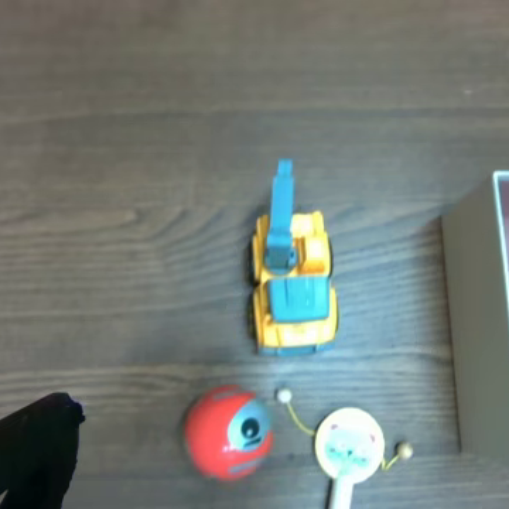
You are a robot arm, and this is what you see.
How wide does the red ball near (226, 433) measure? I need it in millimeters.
I'd estimate 53 millimeters.
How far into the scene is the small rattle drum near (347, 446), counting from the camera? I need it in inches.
Around 13.0 inches.
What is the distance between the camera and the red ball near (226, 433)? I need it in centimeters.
About 28.0 centimeters from the camera.
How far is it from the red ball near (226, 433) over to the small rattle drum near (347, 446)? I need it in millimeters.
I get 98 millimeters.
